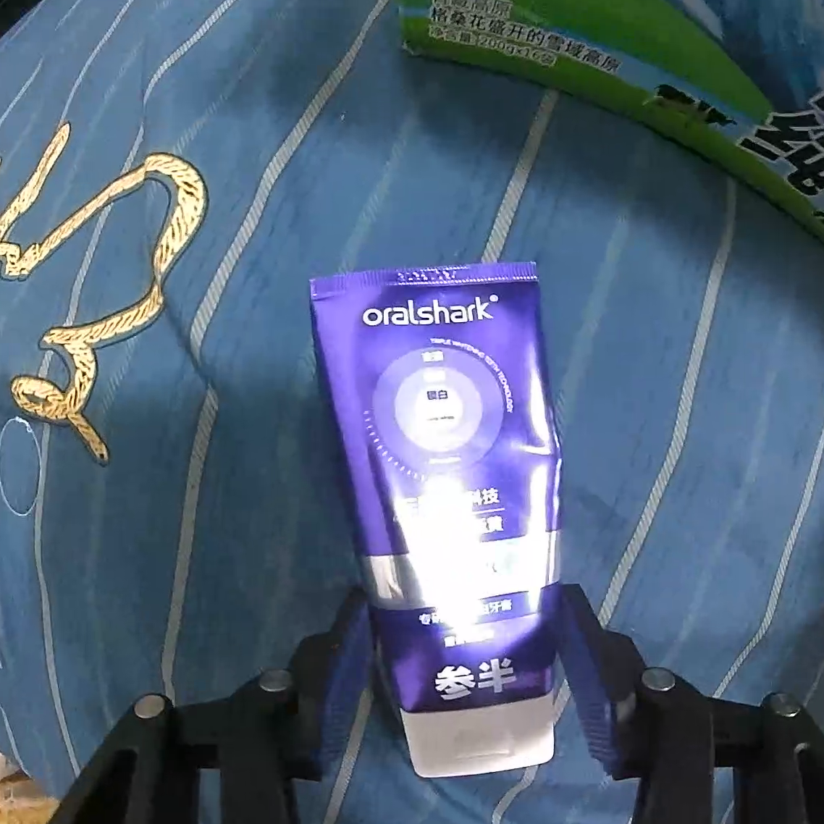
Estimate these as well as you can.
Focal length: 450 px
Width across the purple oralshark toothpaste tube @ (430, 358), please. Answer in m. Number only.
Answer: 0.04
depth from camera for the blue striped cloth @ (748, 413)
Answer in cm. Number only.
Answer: 12
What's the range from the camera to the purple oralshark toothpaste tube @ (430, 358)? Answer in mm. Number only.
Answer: 85
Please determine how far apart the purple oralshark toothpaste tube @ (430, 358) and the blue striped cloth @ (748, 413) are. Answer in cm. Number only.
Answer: 10
